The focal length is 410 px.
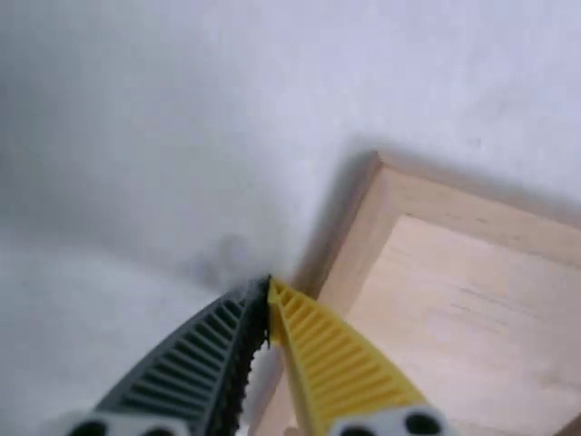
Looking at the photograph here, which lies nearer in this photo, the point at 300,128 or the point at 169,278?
the point at 300,128

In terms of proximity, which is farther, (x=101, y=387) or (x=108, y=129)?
(x=101, y=387)

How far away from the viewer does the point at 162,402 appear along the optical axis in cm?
8.0

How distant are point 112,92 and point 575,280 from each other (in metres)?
0.122

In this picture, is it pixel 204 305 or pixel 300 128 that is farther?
pixel 204 305

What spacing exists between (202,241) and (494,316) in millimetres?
85

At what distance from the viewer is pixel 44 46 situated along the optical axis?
0.077 metres

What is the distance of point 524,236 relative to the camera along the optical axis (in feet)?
0.330

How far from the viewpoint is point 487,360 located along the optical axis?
13.0 cm

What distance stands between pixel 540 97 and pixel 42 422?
0.616ft

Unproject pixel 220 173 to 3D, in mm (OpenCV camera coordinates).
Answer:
(-16, -10, 92)

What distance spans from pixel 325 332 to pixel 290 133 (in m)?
0.049

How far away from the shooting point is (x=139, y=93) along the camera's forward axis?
0.082 metres

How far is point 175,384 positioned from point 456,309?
7.8cm

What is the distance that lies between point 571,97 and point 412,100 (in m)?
0.032

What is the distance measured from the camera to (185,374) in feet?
0.283

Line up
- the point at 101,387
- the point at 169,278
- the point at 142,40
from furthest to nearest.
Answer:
the point at 101,387 > the point at 169,278 > the point at 142,40

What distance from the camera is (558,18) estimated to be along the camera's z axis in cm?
7.4

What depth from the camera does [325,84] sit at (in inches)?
3.17

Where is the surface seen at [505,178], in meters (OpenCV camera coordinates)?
(0.048, -0.009, 0.092)

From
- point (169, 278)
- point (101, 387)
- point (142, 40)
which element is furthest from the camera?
point (101, 387)

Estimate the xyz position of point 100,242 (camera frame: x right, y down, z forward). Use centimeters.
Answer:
(-4.8, 0.6, 10.3)

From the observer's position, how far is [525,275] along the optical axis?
10.9cm
